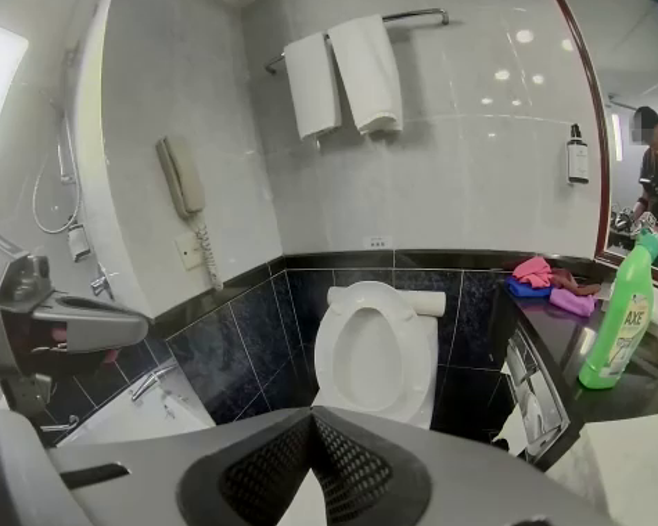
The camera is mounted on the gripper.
### i need the depth for the point at x=448, y=218
[A] 6197 millimeters [B] 2868 millimeters [C] 1327 millimeters [D] 614 millimeters
D

### i need the depth for the point at x=196, y=262
[A] 1003 millimeters [B] 514 millimeters [C] 1960 millimeters
B

### i need the depth for the point at x=234, y=404
[A] 272 millimeters [B] 590 millimeters [C] 125 millimeters
B

### i need the depth for the point at x=405, y=292
[A] 697 millimeters [B] 260 millimeters [C] 426 millimeters
A

### i need the depth for the point at x=399, y=180
[A] 371 millimeters [B] 215 millimeters [C] 1103 millimeters [D] 640 millimeters
D

### i need the depth for the point at x=482, y=384
[A] 1468 millimeters [B] 6641 millimeters [C] 690 millimeters [D] 3123 millimeters
C

### distance from camera to the point at x=169, y=289?
[A] 446 millimeters [B] 156 millimeters [C] 314 millimeters [D] 222 millimeters
A

